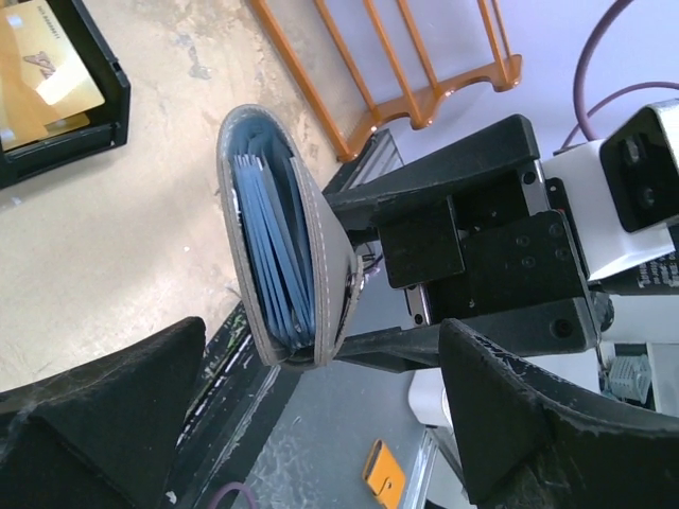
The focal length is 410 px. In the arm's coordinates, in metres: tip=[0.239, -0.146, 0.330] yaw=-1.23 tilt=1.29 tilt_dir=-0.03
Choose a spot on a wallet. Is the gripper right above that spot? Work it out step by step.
Wallet: at (298, 264)
Spot straight below the gripper: (20, 353)
Gap right in the picture ≈ -0.029 m (measured parallel to the ground, though from here the point appears right of the landing spot)
Gap up in the picture ≈ 0.014 m
Picture right, in the arm's axes = (cos(yaw), sin(yaw)) = (cos(-1.23), sin(-1.23)) = (0.334, -0.942)
Picture up, in the arm's axes = (-sin(yaw), cos(yaw)) = (0.942, 0.334)
Move = gap right · picture right + gap up · picture up = -0.029 · (0.334, -0.942) + 0.014 · (0.942, 0.334) = (0.004, 0.032) m
New position = tip + move = (0.239, -0.146) + (0.004, 0.032) = (0.243, -0.114) m
Length of the move = √(0.004² + 0.032²) = 0.032 m
Lined up (within 0.02 m)? 0.032 ≥ 0.02, so no
